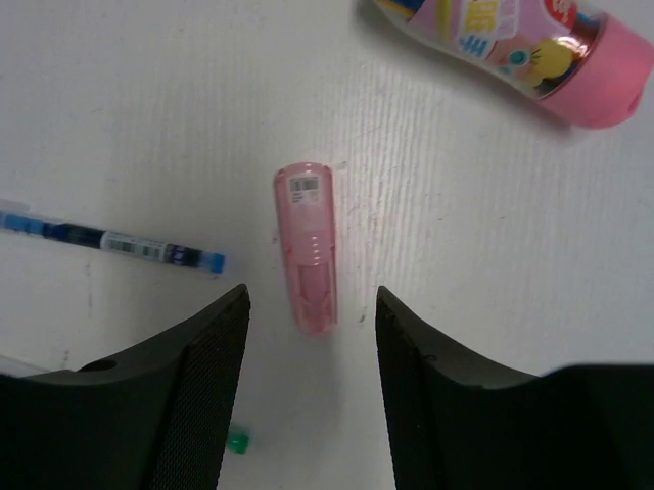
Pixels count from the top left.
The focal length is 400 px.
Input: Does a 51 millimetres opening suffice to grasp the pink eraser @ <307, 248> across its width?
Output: Yes.
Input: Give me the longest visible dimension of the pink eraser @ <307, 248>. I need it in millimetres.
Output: Best guess, 84 millimetres.
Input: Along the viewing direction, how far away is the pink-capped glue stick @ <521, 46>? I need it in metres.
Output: About 0.168 metres from the camera.
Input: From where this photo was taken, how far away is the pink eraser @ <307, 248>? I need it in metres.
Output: The camera is 0.194 metres from the pink eraser @ <307, 248>.
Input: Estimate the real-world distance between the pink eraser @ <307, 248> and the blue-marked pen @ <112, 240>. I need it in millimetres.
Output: 93 millimetres
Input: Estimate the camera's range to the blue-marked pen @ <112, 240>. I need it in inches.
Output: I'd estimate 7.5 inches.
